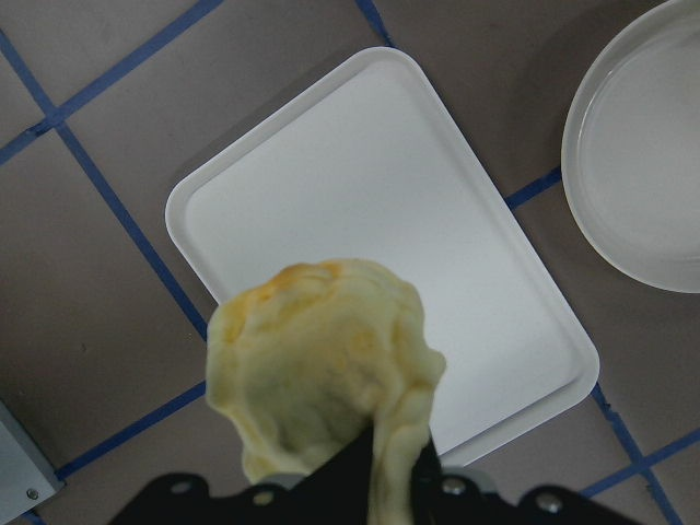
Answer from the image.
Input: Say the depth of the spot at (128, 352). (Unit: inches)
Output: approximately 16.2 in
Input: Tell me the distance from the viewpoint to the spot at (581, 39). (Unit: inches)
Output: approximately 13.8 in
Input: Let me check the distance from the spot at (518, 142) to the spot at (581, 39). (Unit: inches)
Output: approximately 3.1 in
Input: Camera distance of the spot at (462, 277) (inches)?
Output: approximately 15.1 in
